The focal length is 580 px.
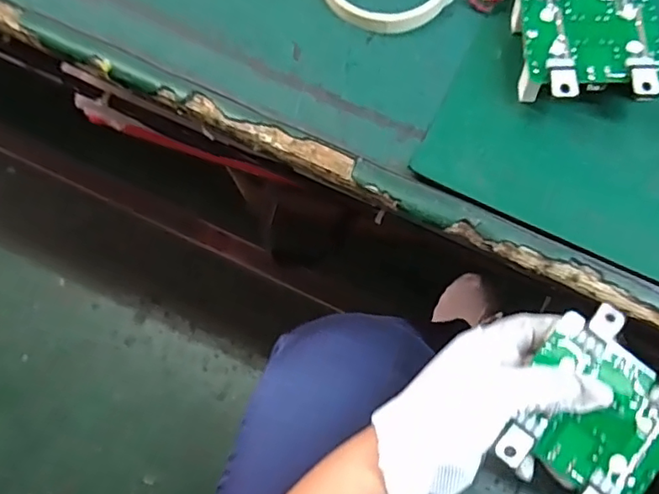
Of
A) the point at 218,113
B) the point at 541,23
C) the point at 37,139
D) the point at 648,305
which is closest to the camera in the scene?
the point at 648,305

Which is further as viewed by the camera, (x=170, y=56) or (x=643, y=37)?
(x=170, y=56)

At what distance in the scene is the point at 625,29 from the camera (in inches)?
13.39

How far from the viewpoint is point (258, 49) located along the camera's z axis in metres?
0.39

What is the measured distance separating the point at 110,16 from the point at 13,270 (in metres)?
0.83

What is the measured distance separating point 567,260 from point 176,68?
268 mm

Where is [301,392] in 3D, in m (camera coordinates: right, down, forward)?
(-0.017, 0.101, 0.406)

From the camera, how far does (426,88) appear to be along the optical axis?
0.37 meters

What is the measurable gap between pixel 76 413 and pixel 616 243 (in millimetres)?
972

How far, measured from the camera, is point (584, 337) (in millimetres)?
294

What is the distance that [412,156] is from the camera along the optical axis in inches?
13.88

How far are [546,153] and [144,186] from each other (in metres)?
1.41

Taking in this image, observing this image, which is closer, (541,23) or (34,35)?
(541,23)

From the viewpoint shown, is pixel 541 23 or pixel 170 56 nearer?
pixel 541 23

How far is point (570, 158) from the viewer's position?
0.34 m

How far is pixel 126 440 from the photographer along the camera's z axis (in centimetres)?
101.1

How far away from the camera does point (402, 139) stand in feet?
1.18

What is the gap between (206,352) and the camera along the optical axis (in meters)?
1.04

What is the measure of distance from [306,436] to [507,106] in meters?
0.26

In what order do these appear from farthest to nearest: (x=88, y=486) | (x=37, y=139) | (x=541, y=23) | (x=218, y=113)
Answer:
1. (x=37, y=139)
2. (x=88, y=486)
3. (x=218, y=113)
4. (x=541, y=23)

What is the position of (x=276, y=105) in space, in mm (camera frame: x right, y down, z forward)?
(-30, -88, 377)

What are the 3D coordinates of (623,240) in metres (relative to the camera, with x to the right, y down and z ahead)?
(0.172, -0.004, 0.320)

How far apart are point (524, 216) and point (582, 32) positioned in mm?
120
